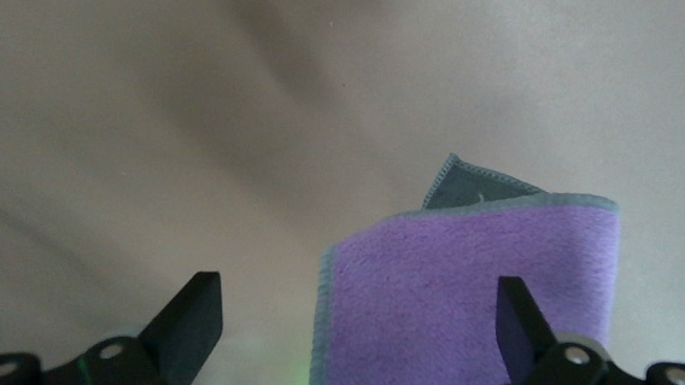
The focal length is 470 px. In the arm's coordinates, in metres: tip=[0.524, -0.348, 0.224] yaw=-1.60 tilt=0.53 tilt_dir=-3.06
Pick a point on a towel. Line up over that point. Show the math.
Towel: at (405, 305)
Spot straight below the gripper: (355, 33)
Error right in the image ≈ 0.017 m
Error up in the image ≈ -0.026 m
Image right, in the arm's axes = (cos(yaw), sin(yaw)) = (cos(-1.60), sin(-1.60)) = (-0.029, -1.000)
Image up, in the arm's axes = (-sin(yaw), cos(yaw)) = (1.000, -0.029)
Move = error right × image right + error up × image up = 0.017 × (-0.029, -1.000) + (-0.026) × (1.000, -0.029) = (-0.026, -0.016) m
Target = tip + move = (0.524, -0.348) + (-0.026, -0.016) = (0.498, -0.364) m
Length of the move = √((-0.026)² + (-0.016)²) = 0.031 m
Lined up before the move (within 0.02 m)? 0.031 ≥ 0.02, so no
